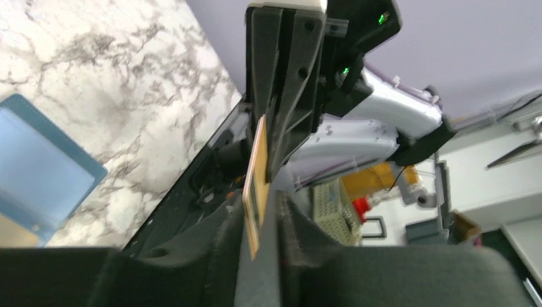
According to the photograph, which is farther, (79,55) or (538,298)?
(538,298)

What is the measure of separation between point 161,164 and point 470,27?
663 mm

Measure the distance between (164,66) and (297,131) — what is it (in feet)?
1.134

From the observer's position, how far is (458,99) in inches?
27.53

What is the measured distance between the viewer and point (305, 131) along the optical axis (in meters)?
0.259

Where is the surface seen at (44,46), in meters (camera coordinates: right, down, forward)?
(-0.245, -0.115, 0.323)

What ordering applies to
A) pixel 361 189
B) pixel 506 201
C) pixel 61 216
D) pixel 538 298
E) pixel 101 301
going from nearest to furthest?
pixel 101 301 → pixel 61 216 → pixel 361 189 → pixel 538 298 → pixel 506 201

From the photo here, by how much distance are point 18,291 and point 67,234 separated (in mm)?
302

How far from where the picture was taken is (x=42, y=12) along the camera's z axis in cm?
33.6

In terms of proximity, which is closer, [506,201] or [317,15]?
[317,15]

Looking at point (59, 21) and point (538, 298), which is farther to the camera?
point (538, 298)

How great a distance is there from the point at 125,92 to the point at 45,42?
0.100 m

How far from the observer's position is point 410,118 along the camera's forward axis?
1.457 feet

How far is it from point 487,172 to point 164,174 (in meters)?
3.174

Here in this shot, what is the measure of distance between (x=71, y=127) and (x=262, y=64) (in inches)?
9.11

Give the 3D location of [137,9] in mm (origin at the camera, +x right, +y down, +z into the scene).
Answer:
(-220, -237, 493)

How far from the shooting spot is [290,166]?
0.851 meters

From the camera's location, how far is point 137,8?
49.4cm

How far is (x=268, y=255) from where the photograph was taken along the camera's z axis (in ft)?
1.932

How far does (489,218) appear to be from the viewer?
102.44 inches

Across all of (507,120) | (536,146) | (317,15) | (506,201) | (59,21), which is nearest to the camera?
(317,15)

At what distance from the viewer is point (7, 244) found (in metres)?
0.227

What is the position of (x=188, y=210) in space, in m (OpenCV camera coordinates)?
(-0.121, 0.084, 0.436)
